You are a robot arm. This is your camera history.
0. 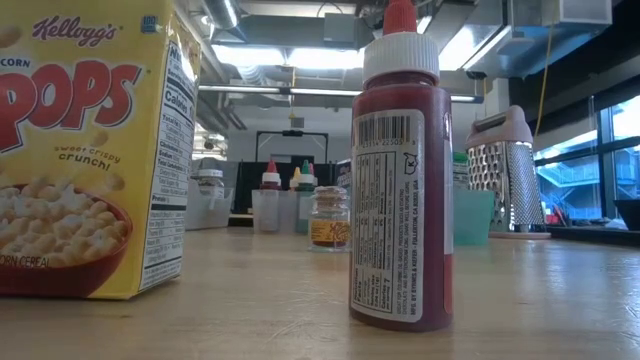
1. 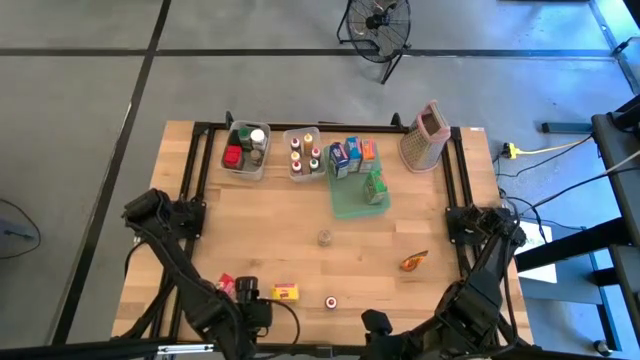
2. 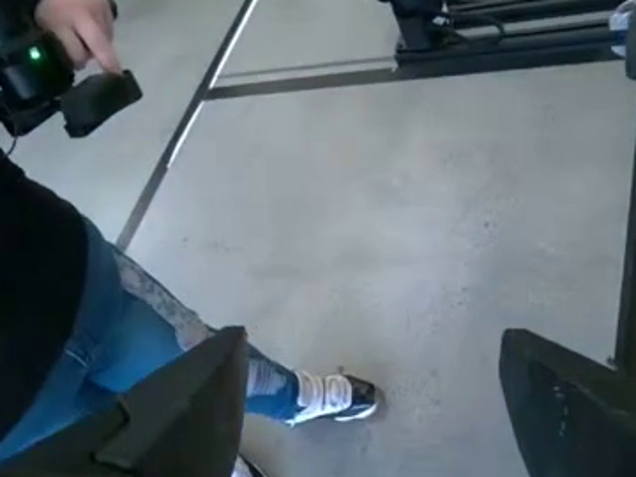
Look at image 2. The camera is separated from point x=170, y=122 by 244 centimetres.
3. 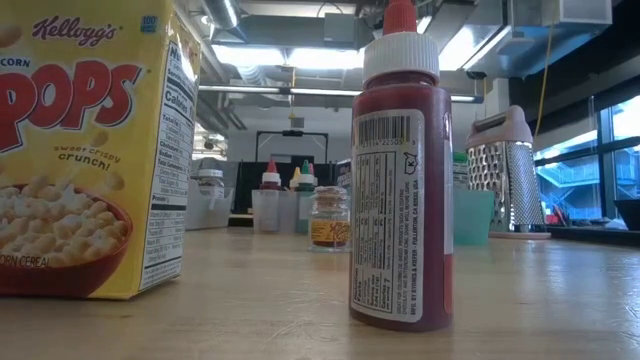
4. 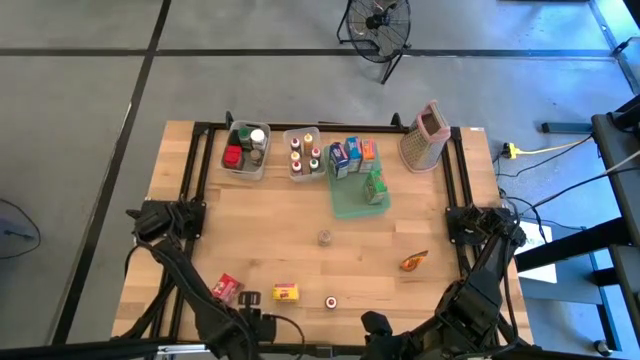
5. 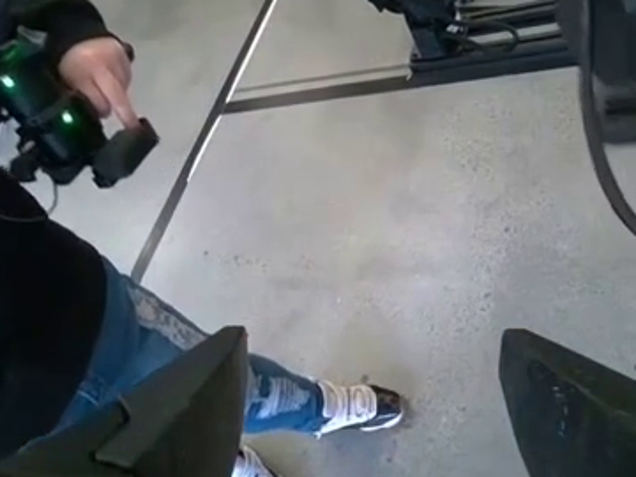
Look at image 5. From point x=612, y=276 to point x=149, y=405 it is 143 centimetres.
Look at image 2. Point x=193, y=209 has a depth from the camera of 206 centimetres.
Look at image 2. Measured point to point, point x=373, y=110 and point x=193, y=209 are 72 centimetres apart.
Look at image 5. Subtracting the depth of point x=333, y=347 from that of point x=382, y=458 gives -23 centimetres.
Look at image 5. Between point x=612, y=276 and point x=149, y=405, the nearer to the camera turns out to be point x=149, y=405.
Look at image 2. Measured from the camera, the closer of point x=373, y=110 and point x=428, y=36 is point x=428, y=36.
